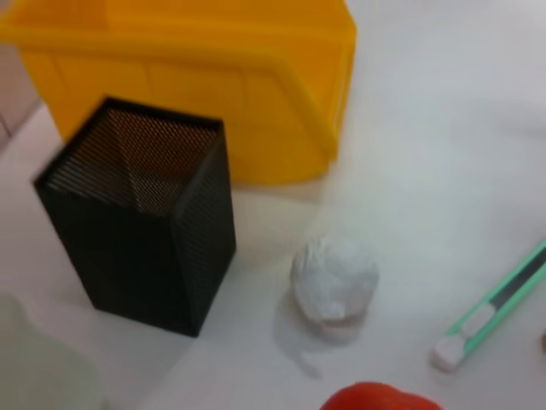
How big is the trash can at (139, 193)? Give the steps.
True span ≈ 12.8 cm
Opposite edges: (114, 313), (157, 109)
Apparent span = √((157 − 114)² + (313 − 109)²) = 208 px
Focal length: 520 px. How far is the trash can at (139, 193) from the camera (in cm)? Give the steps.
Depth = focal length × true span / apparent span = 520 × 12.8 / 208 = 32.0 cm
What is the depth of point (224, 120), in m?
0.345
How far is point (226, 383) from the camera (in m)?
0.294
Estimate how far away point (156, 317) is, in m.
0.308
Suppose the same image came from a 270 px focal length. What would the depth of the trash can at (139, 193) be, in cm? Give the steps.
Depth = focal length × true span / apparent span = 270 × 12.8 / 208 = 16.6 cm
